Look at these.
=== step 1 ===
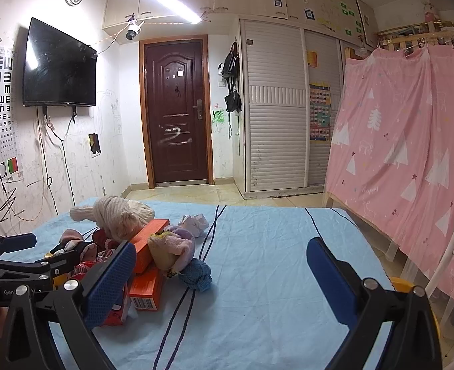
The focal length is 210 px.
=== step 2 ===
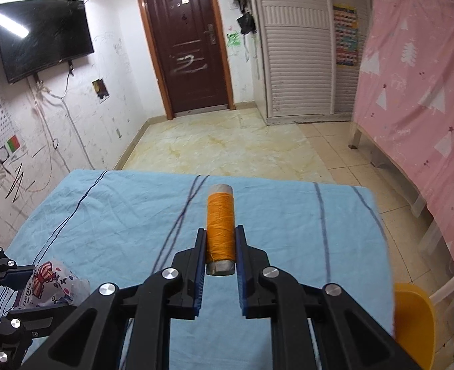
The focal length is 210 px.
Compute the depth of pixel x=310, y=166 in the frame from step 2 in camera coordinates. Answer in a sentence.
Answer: Pixel x=310, y=166 in the frame from step 2 appears at a camera distance of 1488 mm.
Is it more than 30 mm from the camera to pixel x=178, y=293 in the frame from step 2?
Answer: Yes.
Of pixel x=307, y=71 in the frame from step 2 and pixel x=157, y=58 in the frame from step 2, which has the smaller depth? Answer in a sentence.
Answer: Comparing pixel x=307, y=71 in the frame from step 2 and pixel x=157, y=58 in the frame from step 2, the smaller distance from the camera belongs to pixel x=307, y=71 in the frame from step 2.
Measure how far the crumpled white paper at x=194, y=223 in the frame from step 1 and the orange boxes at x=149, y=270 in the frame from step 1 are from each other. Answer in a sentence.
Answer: Measured point to point, the crumpled white paper at x=194, y=223 in the frame from step 1 and the orange boxes at x=149, y=270 in the frame from step 1 are 113 mm apart.
